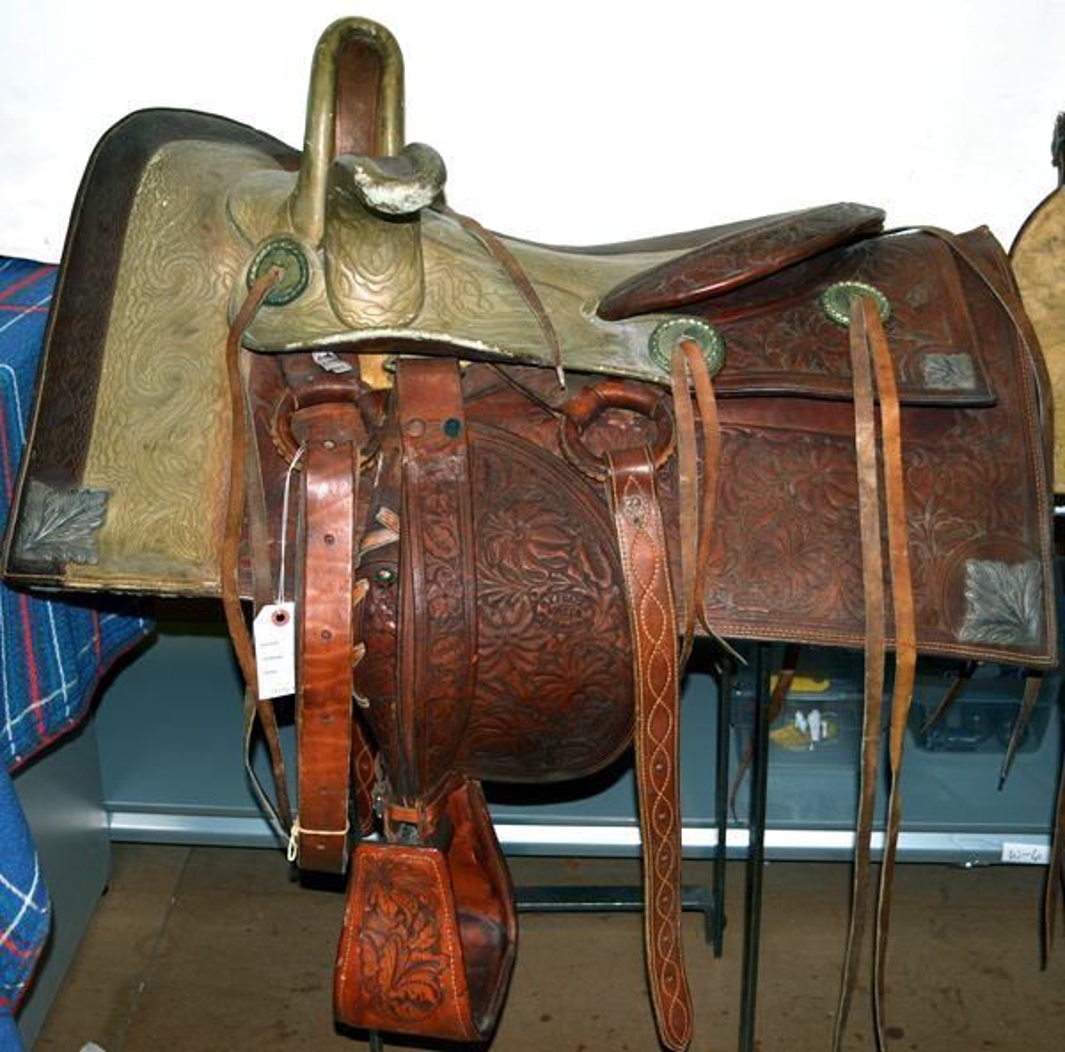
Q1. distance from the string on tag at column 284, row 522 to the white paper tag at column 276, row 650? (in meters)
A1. roughly 0.091 metres

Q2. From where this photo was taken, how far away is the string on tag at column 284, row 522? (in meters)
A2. roughly 1.155 metres

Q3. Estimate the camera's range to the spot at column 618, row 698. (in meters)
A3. roughly 1.160 metres

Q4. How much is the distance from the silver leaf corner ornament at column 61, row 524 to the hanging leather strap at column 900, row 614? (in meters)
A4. roughly 0.609 metres

